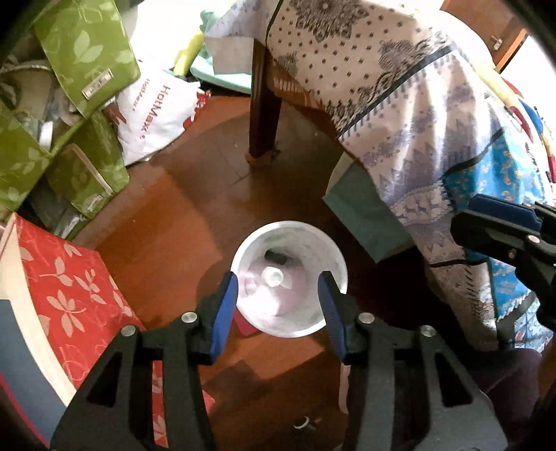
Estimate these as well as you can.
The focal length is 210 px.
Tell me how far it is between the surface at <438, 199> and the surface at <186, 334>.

25.6 centimeters.

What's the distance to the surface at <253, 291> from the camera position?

44.9 centimeters.

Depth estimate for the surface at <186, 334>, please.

6.6 centimeters.

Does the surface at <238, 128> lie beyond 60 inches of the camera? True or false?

False.

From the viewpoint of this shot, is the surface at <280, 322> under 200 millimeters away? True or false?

False.

